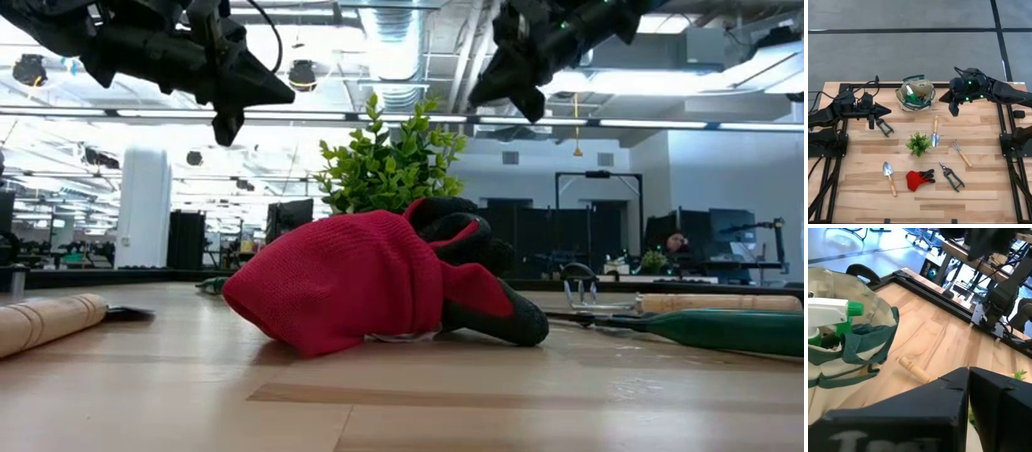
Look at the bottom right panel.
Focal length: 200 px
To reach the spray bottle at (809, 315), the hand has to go left.
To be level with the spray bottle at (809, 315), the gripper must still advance 10.8 cm.
